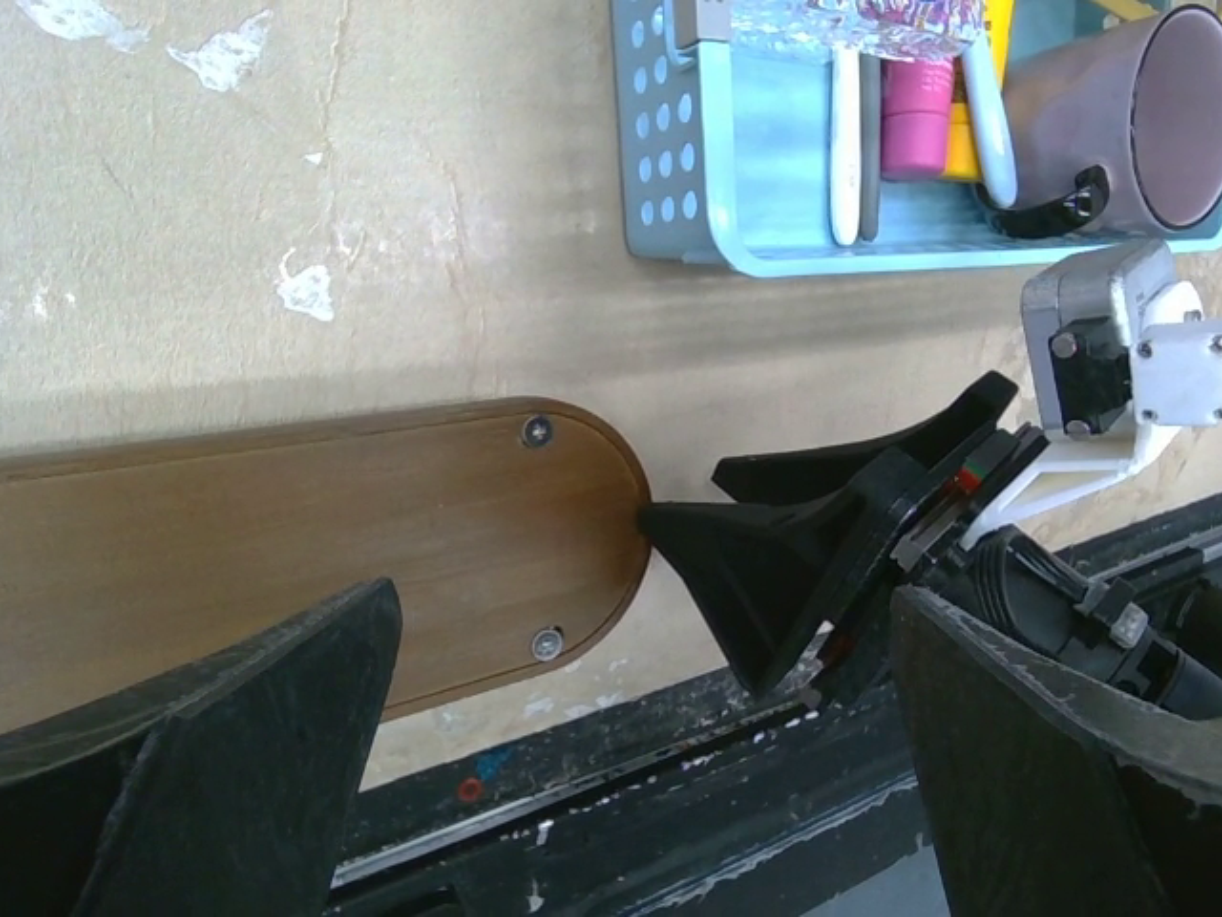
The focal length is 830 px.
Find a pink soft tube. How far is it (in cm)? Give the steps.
Position in the image: (917, 104)
Endpoints: (883, 119), (948, 122)
Apparent span = sqrt((948 - 883)^2 + (122 - 119)^2) = 65 px
True span: about 2.7 cm
Depth = focal length * true span / apparent span = 830 * 2.7 / 65 = 34.5 cm
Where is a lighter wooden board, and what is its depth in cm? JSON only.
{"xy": [67, 572], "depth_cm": 22.2}
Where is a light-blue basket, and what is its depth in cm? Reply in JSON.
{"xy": [720, 106], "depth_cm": 23.3}
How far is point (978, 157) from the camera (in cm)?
36.2
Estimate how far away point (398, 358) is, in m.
0.28
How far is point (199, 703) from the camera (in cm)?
8.7
